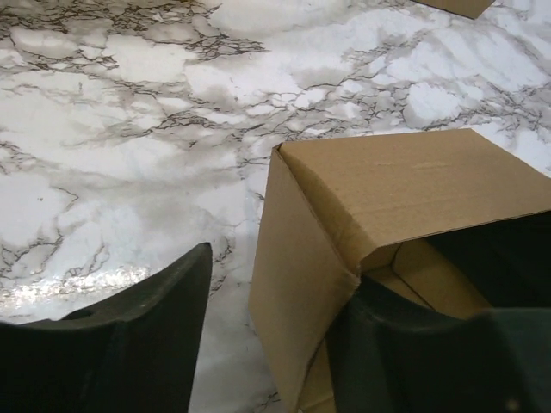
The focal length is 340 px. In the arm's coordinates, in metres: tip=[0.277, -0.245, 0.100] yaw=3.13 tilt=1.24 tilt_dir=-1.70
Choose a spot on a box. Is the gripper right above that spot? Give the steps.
Box: at (350, 200)
Where the gripper would land: (263, 253)
Gap right in the picture: about 0.013 m
Gap up in the picture: about 0.006 m
Picture right, in the arm's axes = (cos(yaw), sin(yaw)) = (cos(3.13), sin(3.13)) = (-1.000, 0.012)
Picture up, in the arm's axes = (-sin(yaw), cos(yaw)) = (-0.012, -1.000)
Move = gap right * picture right + gap up * picture up = 0.013 * (-1.000, 0.012) + 0.006 * (-0.012, -1.000) = (-0.013, -0.006) m
Target = tip + move = (0.277, -0.245) + (-0.013, -0.006) = (0.264, -0.251) m
Distance to move = sqrt((-0.013)^2 + (-0.006)^2) = 0.014 m
Lined up (within 0.02 m)? 0.014 < 0.02, so yes
